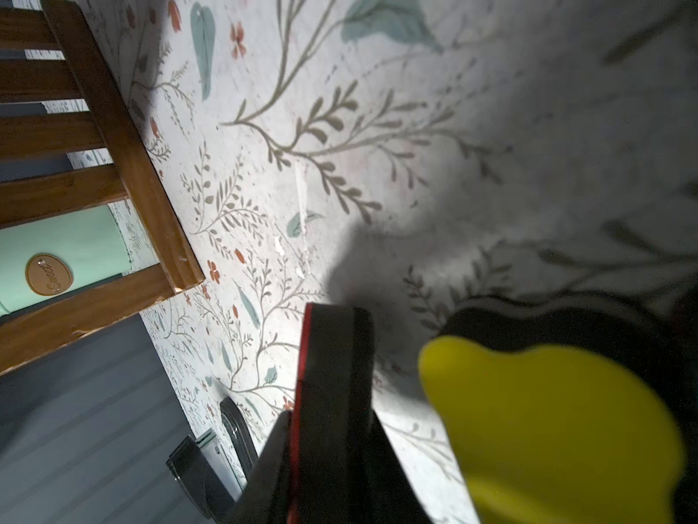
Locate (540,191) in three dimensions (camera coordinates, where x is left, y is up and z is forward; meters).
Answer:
(-0.037, 0.013, 0.060)

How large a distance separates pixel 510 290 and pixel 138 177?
0.774 ft

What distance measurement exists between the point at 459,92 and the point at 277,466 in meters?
0.09

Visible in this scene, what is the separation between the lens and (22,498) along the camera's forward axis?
1.418 ft

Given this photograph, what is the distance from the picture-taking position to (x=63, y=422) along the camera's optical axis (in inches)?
18.59

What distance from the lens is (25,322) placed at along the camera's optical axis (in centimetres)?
15.2

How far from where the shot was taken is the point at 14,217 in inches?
6.28

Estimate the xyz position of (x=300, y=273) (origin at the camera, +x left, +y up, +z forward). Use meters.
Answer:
(0.021, -0.004, 0.125)

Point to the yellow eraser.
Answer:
(559, 431)

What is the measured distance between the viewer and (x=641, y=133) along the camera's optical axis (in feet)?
0.16

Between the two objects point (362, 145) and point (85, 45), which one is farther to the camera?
point (85, 45)

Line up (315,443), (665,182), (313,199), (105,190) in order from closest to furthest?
(665,182), (315,443), (313,199), (105,190)

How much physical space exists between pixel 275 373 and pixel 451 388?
0.14 metres

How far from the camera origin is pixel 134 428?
1.749ft

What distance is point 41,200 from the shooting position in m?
0.17

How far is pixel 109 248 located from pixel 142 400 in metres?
0.33

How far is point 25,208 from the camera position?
0.536ft

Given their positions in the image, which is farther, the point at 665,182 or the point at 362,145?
the point at 362,145
